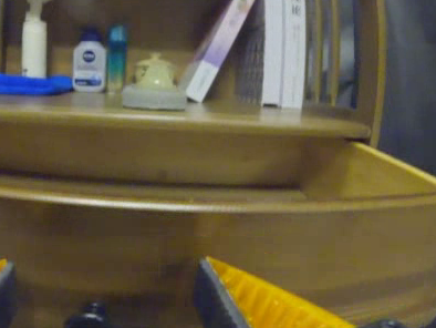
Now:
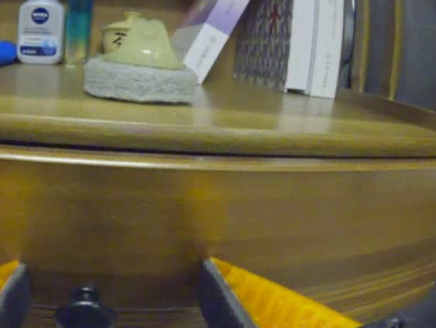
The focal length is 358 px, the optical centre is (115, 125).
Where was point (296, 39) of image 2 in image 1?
[268, 68]
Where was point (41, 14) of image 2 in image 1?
[89, 55]
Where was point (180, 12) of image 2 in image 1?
[190, 52]
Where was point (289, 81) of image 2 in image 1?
[264, 98]
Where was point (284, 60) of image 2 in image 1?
[261, 83]
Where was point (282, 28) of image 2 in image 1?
[260, 60]
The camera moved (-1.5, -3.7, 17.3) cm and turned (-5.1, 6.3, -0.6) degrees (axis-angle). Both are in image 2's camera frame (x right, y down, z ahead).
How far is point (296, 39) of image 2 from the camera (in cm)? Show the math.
Same point in image 1: (268, 68)
Lens distortion: too large to triangulate
Depth by eye ≈ 33.1 cm
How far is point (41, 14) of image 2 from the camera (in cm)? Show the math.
Same point in image 1: (89, 55)
Lens distortion: too large to triangulate
Depth by eye ≈ 44.0 cm
